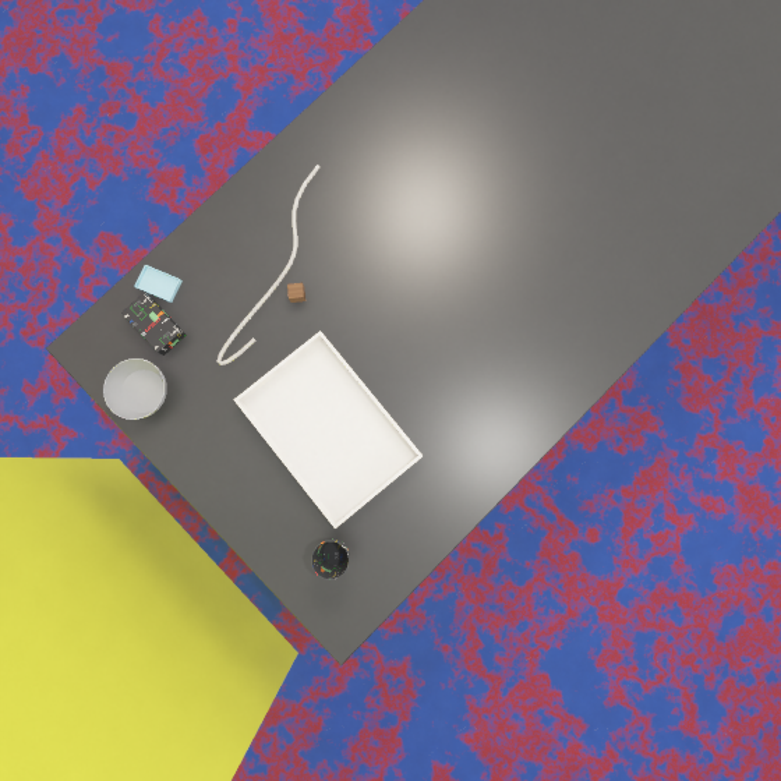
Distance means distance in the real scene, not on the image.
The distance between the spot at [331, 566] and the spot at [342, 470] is 0.149 metres.
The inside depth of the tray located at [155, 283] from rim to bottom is 0.008 metres.
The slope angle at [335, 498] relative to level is 0°.
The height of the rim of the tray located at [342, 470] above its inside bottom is 0.025 metres.
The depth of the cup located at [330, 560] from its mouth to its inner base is 0.069 metres.
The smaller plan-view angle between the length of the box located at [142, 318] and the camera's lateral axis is 46°.
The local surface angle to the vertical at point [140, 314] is 90°.
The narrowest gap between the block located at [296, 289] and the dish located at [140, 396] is 0.235 metres.
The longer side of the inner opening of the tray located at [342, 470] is 0.250 metres.
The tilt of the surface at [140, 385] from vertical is 90°.
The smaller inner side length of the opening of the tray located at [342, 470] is 0.167 metres.
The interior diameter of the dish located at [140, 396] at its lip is 0.096 metres.
